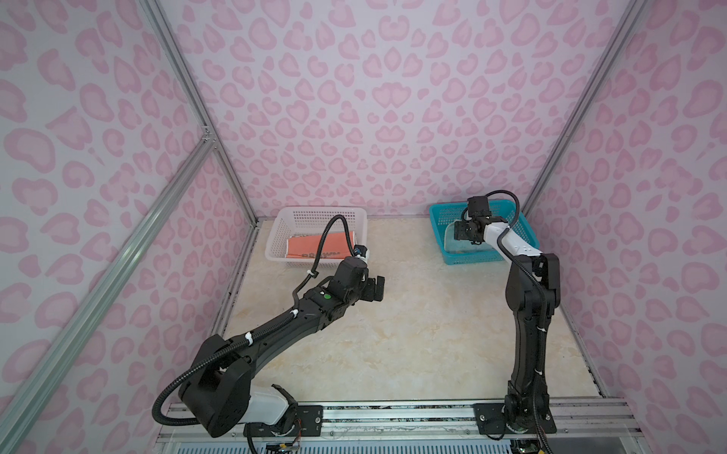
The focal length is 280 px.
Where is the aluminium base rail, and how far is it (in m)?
(579, 425), 0.743 m
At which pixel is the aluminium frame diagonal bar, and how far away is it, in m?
(206, 143), 0.904 m
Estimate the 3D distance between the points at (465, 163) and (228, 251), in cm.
96.4
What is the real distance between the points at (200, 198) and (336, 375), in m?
0.709
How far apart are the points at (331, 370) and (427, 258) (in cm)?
52.8
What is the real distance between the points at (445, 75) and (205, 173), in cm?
82.8
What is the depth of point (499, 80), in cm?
85.5
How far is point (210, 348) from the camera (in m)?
0.436
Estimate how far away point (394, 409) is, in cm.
77.8
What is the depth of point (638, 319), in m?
0.744
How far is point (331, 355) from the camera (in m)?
0.863
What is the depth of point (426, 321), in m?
0.928
